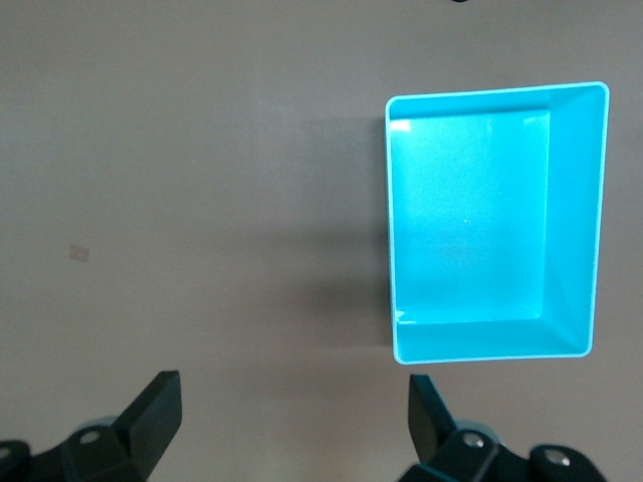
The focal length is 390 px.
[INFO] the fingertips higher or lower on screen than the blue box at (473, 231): lower
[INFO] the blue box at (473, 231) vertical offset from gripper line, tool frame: 0.03 metres up
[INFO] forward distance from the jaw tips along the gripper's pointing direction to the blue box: 0.39 metres
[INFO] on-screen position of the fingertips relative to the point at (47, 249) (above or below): below
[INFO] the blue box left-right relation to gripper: right
